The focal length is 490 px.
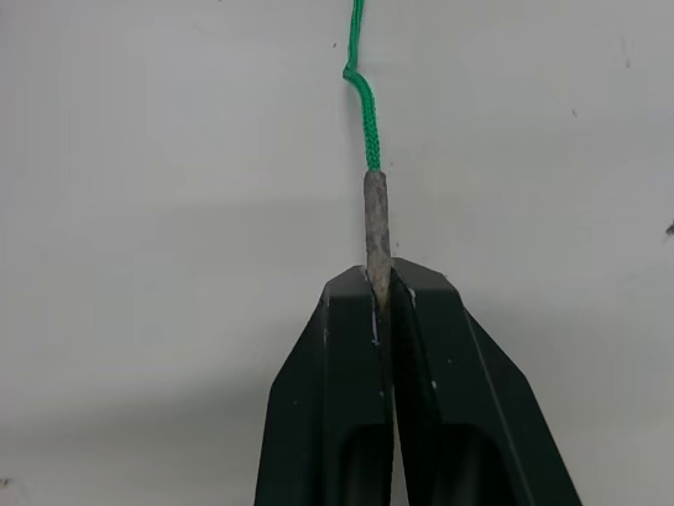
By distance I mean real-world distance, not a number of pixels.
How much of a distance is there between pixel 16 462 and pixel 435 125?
4.48 inches

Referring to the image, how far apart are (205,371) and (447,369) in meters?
0.053

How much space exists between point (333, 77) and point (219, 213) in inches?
1.75

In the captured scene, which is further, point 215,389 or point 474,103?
point 474,103

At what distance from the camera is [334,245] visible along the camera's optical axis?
0.348 feet

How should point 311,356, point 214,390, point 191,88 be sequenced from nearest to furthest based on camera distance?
1. point 311,356
2. point 214,390
3. point 191,88

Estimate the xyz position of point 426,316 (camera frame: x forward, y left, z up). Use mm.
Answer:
(74, -13, -9)

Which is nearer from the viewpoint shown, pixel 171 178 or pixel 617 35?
pixel 171 178

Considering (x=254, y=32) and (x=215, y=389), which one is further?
(x=254, y=32)

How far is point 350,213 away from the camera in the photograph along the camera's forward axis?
108 millimetres

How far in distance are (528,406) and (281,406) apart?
0.108 feet

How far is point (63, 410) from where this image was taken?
0.096m

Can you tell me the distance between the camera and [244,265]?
105 mm

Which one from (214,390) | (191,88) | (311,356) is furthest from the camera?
(191,88)

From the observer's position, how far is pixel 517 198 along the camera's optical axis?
0.113m

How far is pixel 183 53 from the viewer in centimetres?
12.2

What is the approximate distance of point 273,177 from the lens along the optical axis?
11.1 centimetres

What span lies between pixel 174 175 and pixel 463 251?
68 mm

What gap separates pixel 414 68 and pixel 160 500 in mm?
111

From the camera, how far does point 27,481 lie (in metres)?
0.092

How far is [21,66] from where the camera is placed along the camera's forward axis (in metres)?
0.119

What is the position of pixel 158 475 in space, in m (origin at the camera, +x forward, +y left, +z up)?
(0.092, 0.034, -0.042)

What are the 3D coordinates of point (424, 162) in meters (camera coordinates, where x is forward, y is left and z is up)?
(0.113, -0.020, 0.021)
